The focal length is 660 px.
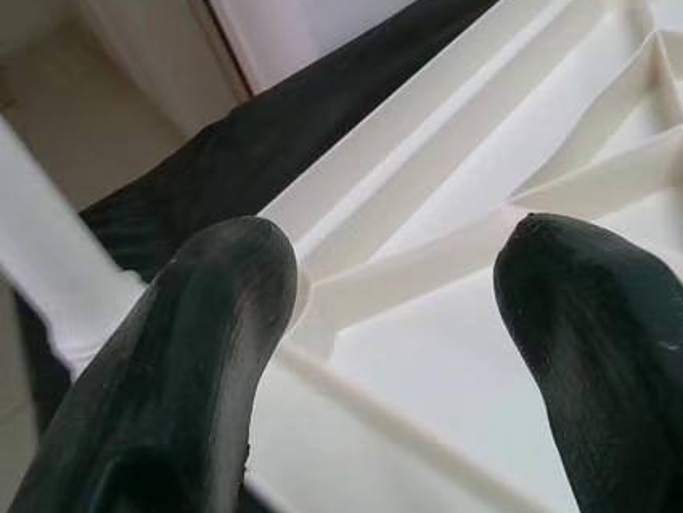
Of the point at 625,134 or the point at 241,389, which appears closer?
the point at 241,389

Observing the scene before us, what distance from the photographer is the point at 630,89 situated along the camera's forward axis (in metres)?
0.38

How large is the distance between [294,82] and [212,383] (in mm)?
559

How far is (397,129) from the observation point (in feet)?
1.39

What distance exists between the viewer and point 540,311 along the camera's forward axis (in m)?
0.09

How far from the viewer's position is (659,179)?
1.031 feet

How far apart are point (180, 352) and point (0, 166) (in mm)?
243

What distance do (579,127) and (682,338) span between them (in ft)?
1.06

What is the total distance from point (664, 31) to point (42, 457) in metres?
0.43

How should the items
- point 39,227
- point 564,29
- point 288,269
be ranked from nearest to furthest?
point 288,269 < point 39,227 < point 564,29

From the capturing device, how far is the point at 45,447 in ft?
0.20

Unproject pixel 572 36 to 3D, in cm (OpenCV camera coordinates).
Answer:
(16.0, -15.2, 44.6)

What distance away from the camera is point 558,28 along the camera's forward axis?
44.3cm

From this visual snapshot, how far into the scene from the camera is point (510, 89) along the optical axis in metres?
0.43

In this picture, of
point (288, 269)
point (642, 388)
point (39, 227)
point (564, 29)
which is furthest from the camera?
point (564, 29)

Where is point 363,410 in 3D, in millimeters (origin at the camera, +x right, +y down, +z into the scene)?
(10, 67, 290)

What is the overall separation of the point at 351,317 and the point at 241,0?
19.95 inches

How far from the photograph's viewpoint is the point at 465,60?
45.0cm

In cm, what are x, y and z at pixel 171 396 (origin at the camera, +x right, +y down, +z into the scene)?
(-1.6, 1.3, 6.3)

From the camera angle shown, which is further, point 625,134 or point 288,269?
point 625,134

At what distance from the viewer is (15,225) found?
0.925ft
